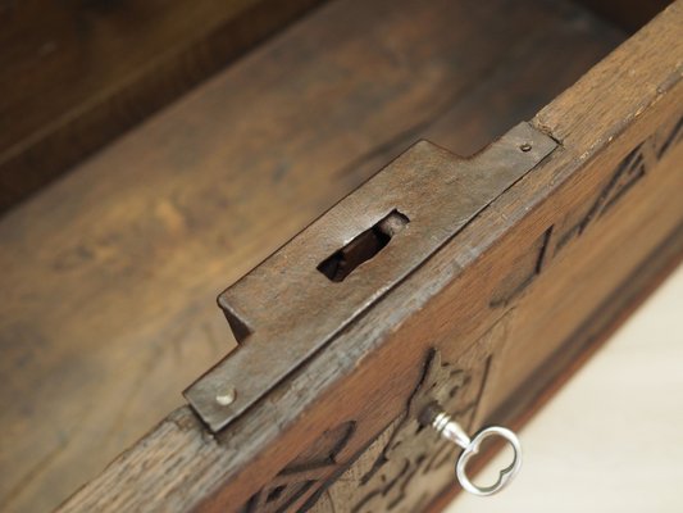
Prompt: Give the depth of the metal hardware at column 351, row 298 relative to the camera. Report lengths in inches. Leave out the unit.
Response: 14

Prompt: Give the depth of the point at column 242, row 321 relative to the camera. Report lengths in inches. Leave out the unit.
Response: 14

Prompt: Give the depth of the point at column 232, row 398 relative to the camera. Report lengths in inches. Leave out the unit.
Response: 13

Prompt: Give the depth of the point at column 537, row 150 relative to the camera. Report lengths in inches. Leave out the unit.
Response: 15

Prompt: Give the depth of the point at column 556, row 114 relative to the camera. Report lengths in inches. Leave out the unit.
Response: 15

